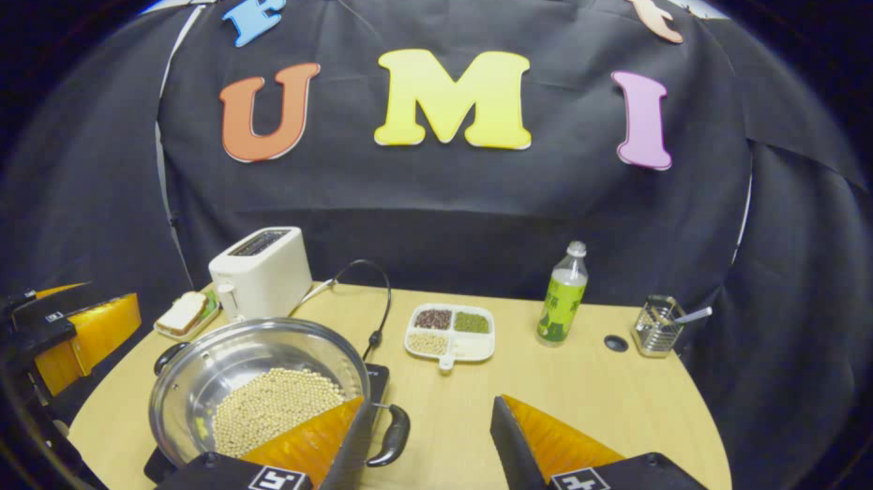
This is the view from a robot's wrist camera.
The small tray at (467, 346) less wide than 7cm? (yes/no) no
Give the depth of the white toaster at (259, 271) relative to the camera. about 45.5cm
